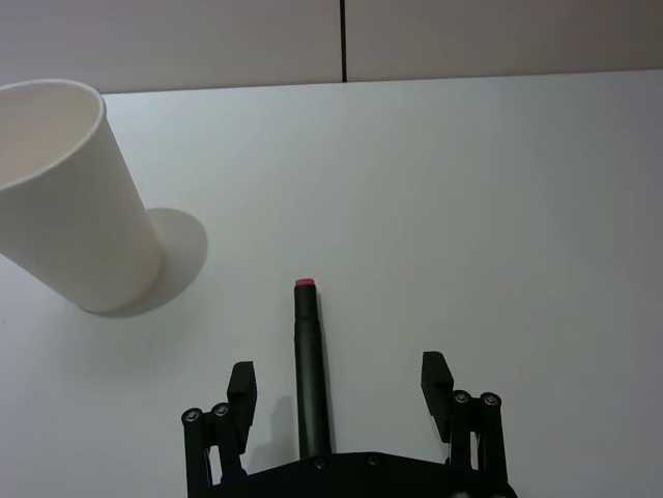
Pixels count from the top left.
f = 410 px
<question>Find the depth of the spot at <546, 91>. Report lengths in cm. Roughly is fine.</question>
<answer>about 39cm</answer>
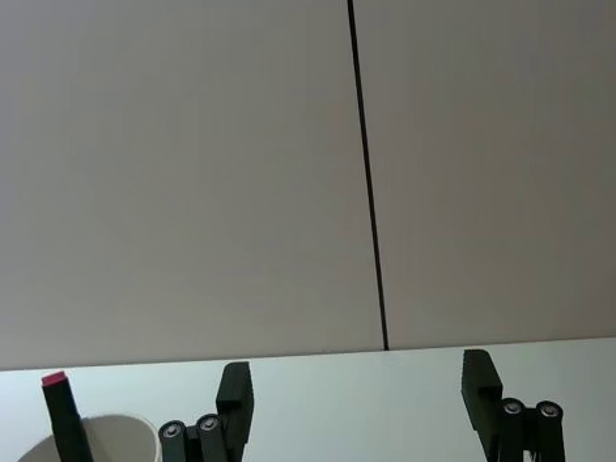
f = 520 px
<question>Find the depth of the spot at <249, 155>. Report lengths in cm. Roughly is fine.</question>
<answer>about 44cm</answer>
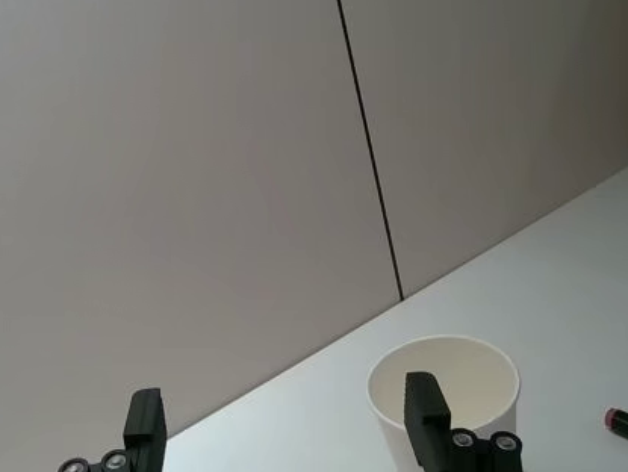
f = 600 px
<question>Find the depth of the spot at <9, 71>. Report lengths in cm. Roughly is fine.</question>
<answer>about 40cm</answer>
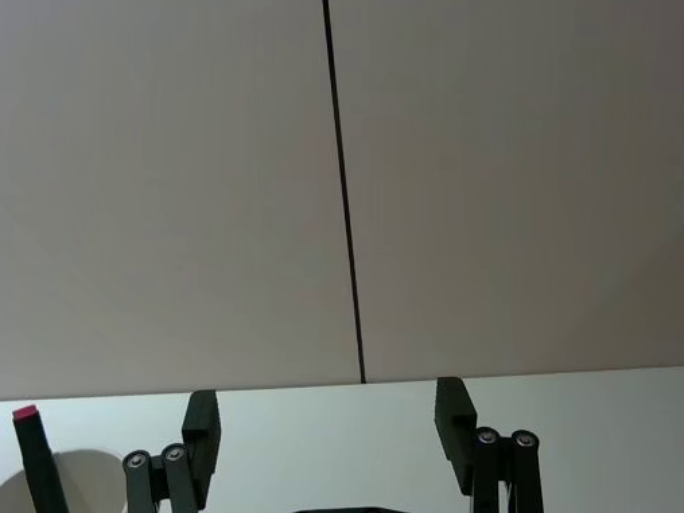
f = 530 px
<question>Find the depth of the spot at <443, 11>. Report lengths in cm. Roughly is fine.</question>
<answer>about 37cm</answer>
